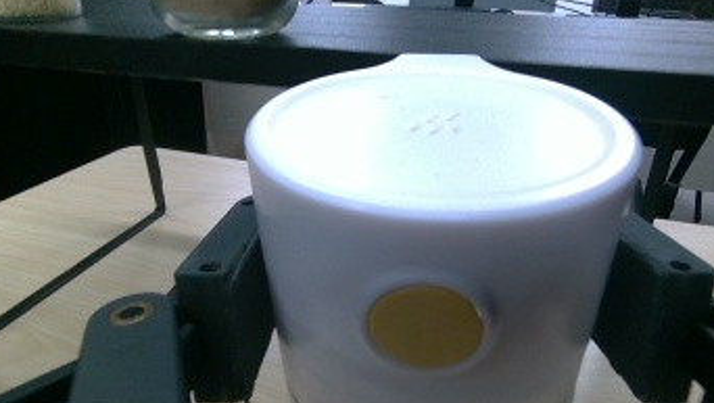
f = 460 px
- measured depth of the surface at column 383, row 17: 26 cm
- the surface at column 383, row 17–the surface at column 479, row 391 distance: 24 cm
- distance the surface at column 403, row 147 to the surface at column 577, row 3: 189 cm
